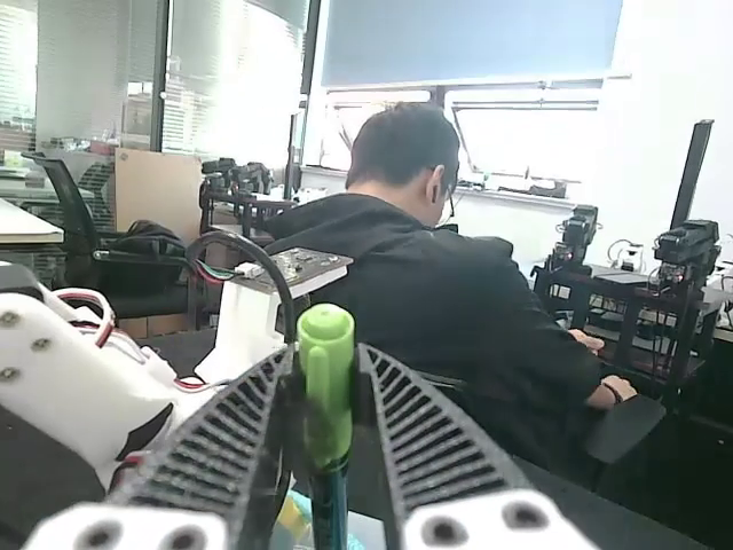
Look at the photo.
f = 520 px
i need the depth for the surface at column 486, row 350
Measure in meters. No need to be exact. roughly 0.68m
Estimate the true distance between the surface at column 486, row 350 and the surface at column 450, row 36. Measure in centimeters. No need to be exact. roughly 232cm
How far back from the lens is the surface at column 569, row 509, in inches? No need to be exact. roughly 18in
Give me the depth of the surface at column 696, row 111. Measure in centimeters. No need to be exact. roughly 194cm
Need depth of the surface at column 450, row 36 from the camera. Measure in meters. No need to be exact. roughly 2.60m
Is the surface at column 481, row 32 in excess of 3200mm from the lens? no
